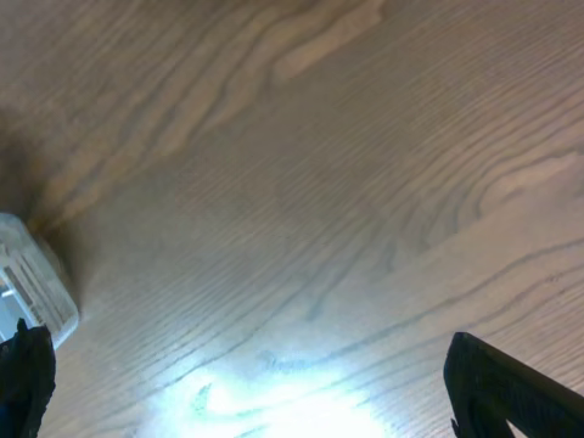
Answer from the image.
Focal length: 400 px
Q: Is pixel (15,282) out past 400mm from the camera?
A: No.
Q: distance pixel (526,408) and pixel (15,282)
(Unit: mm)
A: Best guess: 280mm.
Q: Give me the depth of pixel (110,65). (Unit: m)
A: Roughly 0.295m.
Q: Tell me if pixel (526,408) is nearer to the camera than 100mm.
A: Yes.
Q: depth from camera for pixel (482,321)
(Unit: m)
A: Estimated at 0.355m.
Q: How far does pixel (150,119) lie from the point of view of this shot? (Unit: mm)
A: Its depth is about 303mm.
